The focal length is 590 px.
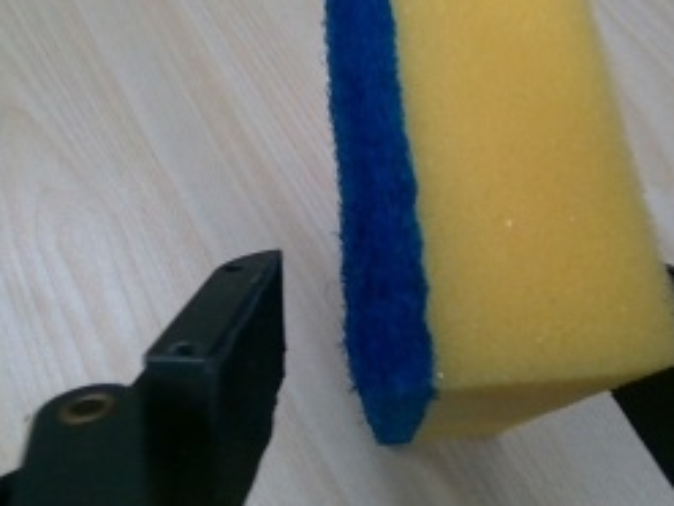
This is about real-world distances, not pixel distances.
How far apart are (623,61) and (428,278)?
0.572 feet

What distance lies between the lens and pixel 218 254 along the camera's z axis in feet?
0.613

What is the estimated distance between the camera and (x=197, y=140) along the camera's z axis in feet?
0.661

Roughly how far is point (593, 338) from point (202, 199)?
0.153m

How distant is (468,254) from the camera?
0.204 feet

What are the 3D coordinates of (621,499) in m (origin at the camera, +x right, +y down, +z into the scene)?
(0.075, 0.065, 0.151)

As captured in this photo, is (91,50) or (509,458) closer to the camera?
(509,458)

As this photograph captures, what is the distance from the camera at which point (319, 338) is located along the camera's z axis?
174mm

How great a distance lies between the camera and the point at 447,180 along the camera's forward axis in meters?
0.065

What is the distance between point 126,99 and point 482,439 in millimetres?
161

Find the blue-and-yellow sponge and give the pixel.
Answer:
[498, 180]

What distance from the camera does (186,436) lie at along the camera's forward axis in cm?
7.2

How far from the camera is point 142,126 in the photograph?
0.206 meters

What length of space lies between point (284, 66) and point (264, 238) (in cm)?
6.4

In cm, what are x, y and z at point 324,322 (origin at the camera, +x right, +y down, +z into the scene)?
(-0.3, 2.0, 17.6)

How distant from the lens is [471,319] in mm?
60

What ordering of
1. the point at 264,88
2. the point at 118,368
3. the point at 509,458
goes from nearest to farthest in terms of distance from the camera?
1. the point at 509,458
2. the point at 118,368
3. the point at 264,88

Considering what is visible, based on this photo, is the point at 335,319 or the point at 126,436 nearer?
the point at 126,436
